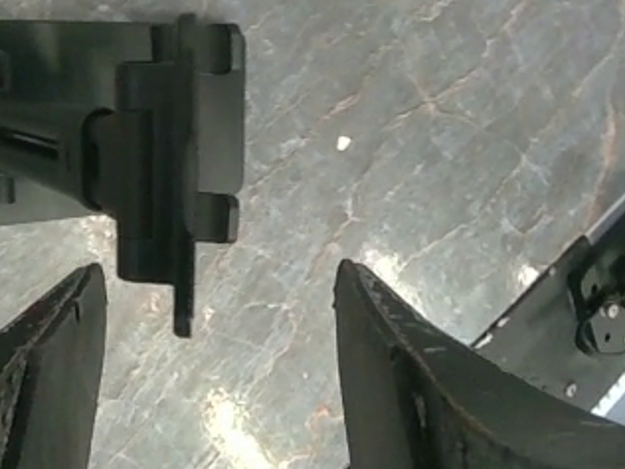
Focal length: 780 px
[INFO] point (544, 266) distance from lens: 0.470 m
[INFO] more remote of point (125, 408) and point (358, 456): Point (125, 408)
[INFO] straight-line distance point (305, 311) to point (358, 456): 0.241 m
[INFO] nearer to lens (point (479, 416) / point (305, 311)): Point (479, 416)
[INFO] point (465, 408) to point (125, 408) straight line: 0.255 m
[INFO] real distance point (544, 266) to point (479, 416): 0.407 m
